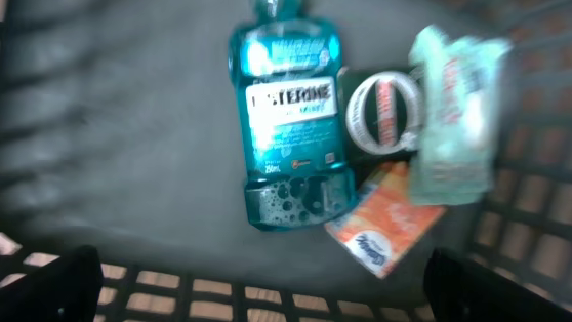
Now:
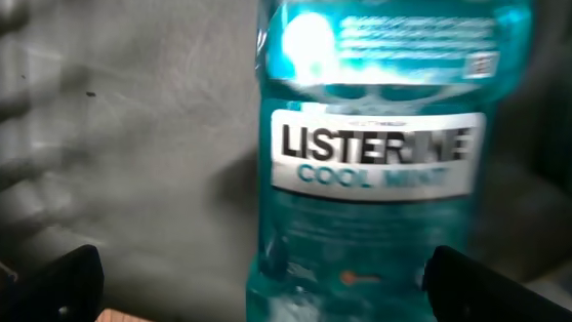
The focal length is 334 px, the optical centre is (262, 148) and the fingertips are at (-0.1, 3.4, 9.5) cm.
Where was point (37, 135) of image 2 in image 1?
[40, 150]
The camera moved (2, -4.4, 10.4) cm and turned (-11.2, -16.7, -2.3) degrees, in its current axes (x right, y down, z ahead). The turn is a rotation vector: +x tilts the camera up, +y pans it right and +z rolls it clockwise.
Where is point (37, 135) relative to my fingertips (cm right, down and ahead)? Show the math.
Same point in image 1: (40, 150)
Lens distortion: small
Without the rotation = (40, 150) rotated by (11.2, 16.7, 2.3) degrees = (159, 81)
Shift in x = 159 - 37 = 122 px
Pixels from centre = 159 - 262 = -103 px
Depth = (focal length * move right - pixels from centre * move ahead) / shift = (334 * 2 - (-103) * 10.4) / 122 = (668 - (-1071.2)) / 122 = 1739.2 / 122 = 14.3 cm
Right of the camera ~ -9.8 cm
Down from the camera ~ -0.5 cm
Offset = (right, down, depth) - fingertips = (-9.8, -0.5, 14.3) - (-0.1, 3.4, 9.5) = (-9.7, -3.9, 4.8) cm
Between the fingers? no
